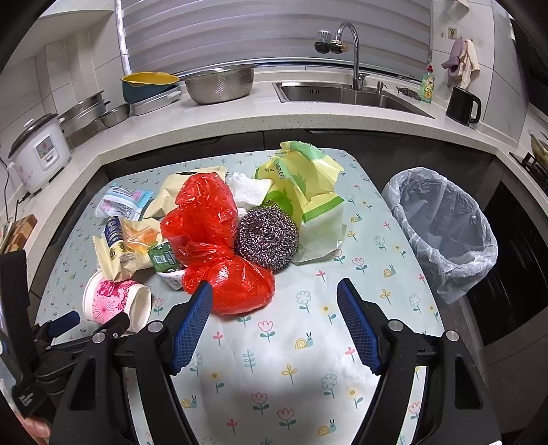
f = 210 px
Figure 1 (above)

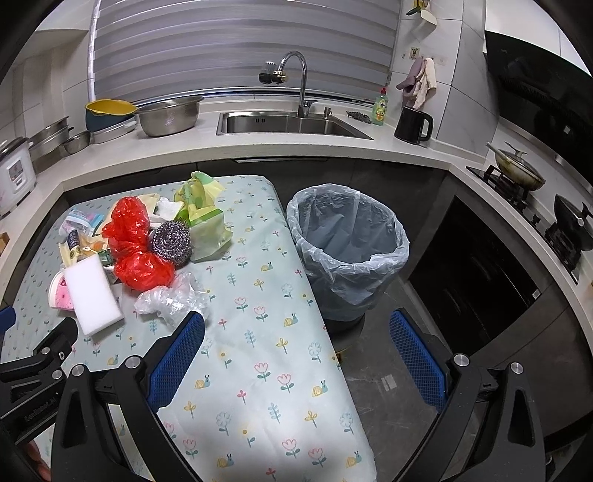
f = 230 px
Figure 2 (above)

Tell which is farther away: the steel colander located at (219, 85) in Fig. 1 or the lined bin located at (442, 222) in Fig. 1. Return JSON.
{"result": "steel colander"}
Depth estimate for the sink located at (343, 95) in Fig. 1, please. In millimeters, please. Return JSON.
{"result_mm": 832}
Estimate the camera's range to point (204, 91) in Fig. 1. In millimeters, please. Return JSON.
{"result_mm": 553}
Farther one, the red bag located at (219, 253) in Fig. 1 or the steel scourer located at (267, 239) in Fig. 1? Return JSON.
{"result": "steel scourer"}
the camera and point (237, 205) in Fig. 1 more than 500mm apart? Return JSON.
{"result": false}
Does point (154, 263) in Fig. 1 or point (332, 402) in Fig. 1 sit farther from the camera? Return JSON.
{"result": "point (154, 263) in Fig. 1"}
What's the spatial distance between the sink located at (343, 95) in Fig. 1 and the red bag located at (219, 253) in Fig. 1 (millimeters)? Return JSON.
{"result_mm": 966}
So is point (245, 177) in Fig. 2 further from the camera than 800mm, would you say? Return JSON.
{"result": false}
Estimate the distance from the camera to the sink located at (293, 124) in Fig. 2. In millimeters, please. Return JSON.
{"result_mm": 996}
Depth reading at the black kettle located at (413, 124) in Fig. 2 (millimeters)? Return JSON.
{"result_mm": 820}
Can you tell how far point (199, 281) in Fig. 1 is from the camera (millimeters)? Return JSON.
{"result_mm": 186}
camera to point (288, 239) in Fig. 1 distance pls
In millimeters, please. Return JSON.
{"result_mm": 233}
